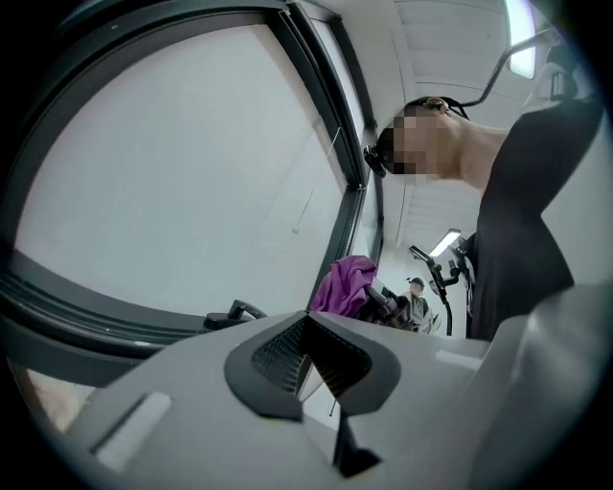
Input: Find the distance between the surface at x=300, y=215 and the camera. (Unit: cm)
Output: 47.7 cm.
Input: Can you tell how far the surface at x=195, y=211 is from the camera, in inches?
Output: 8.2 in.
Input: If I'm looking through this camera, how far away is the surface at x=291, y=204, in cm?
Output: 43.1 cm.
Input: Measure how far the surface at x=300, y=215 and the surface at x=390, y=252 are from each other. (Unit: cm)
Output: 385.3 cm.
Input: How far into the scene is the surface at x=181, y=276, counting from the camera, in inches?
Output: 7.8 in.
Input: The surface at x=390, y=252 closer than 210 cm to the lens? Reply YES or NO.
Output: NO.
